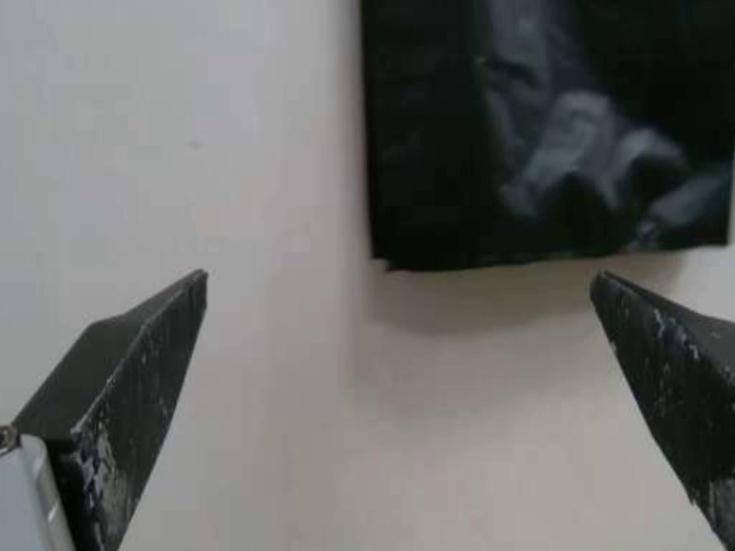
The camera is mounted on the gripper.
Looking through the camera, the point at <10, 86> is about 0.399m away.
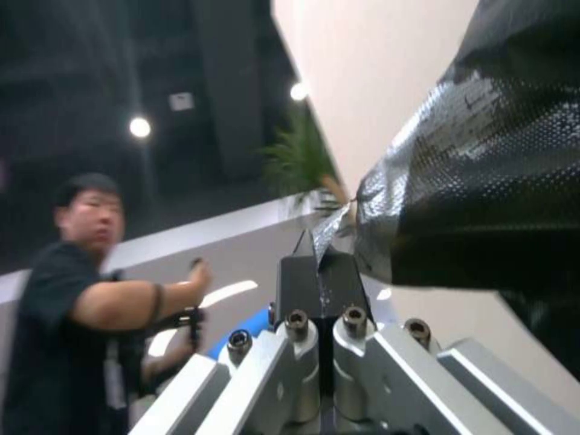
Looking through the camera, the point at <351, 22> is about 0.741m away.
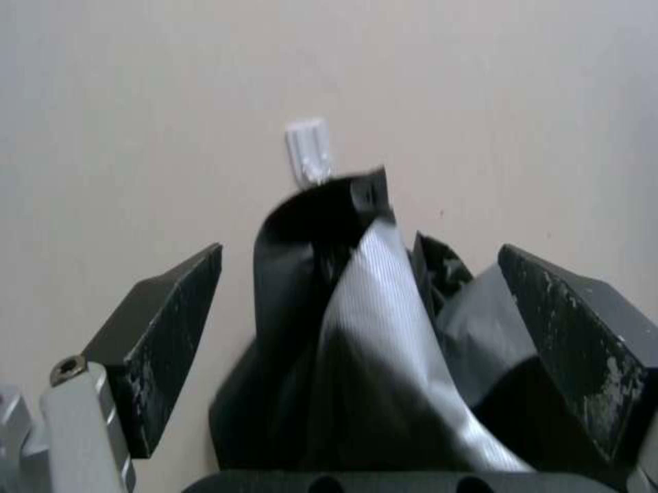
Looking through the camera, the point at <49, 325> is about 0.233m away.
